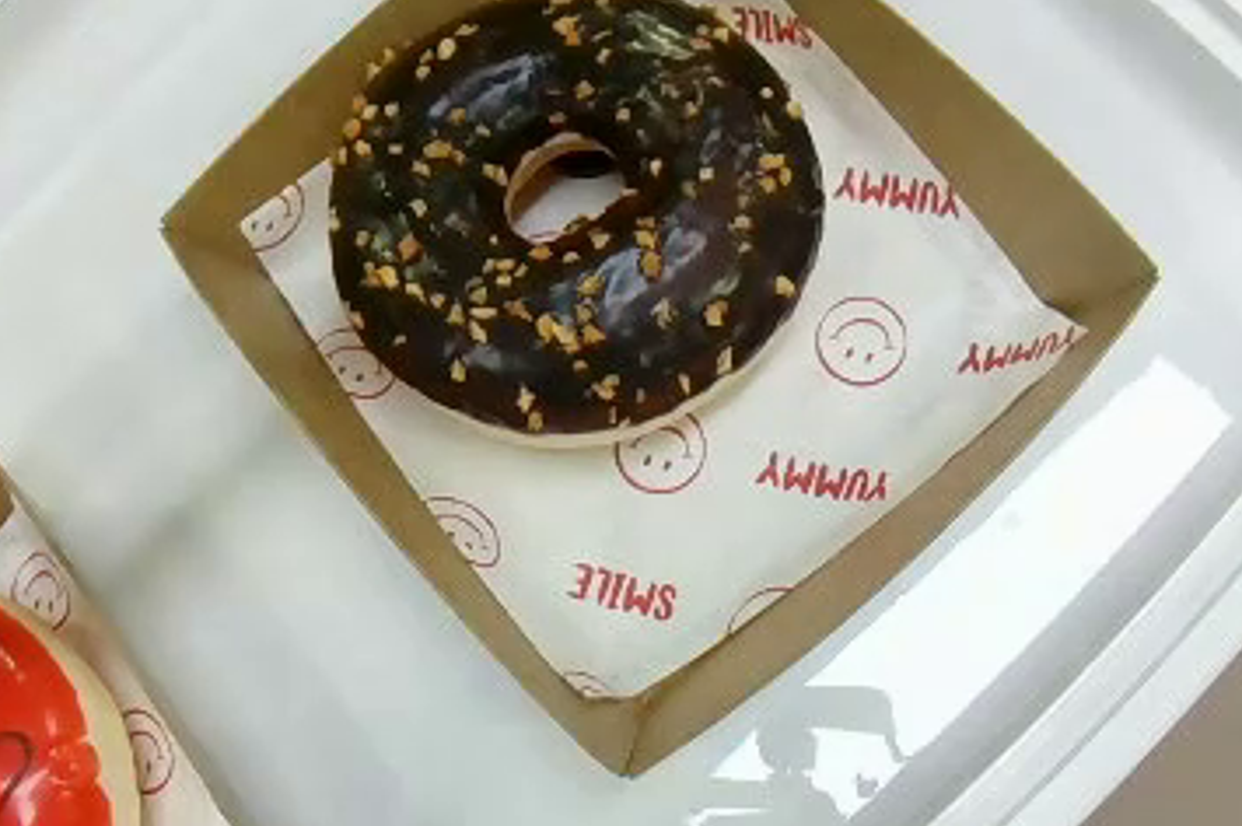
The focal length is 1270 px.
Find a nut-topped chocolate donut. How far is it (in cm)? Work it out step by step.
Location: (600, 327)
Endpoints: (349, 307), (799, 114)
Size in pixels = √((799 - 349)² + (307 - 114)²) = 490 px
True size ≈ 9.1 cm
Distance from the camera = focal length · true size / size in pixels = 1270 · 9.1 / 490 = 23.6 cm
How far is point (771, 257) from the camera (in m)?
0.22
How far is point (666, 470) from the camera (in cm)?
24.2
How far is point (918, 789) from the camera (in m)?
0.22
